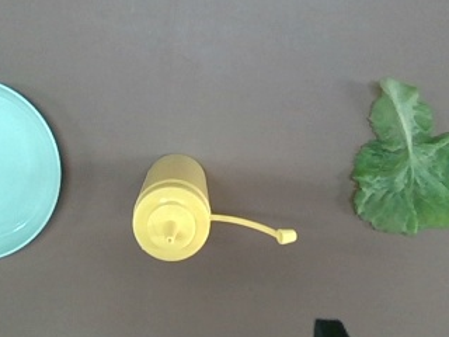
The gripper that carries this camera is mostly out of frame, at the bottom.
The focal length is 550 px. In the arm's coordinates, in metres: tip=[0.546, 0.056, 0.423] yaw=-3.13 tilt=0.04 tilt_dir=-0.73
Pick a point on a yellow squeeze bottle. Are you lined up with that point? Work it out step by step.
Yellow squeeze bottle: at (171, 212)
Spot straight below the gripper: (194, 155)
Error right in the picture ≈ -0.013 m
Error up in the picture ≈ -0.024 m
Picture right, in the arm's axes = (cos(yaw), sin(yaw)) = (cos(-3.13), sin(-3.13)) = (-1.000, -0.012)
Picture up, in the arm's axes = (-sin(yaw), cos(yaw)) = (0.012, -1.000)
Move = error right × picture right + error up × picture up = -0.013 × (-1.000, -0.012) + (-0.024) × (0.012, -1.000) = (0.013, 0.024) m
New position = tip + move = (0.546, 0.056) + (0.013, 0.024) = (0.559, 0.080) m
Distance to move = √(0.013² + 0.024²) = 0.027 m
Lined up (within 0.02 m)? 0.027 ≥ 0.02, so no
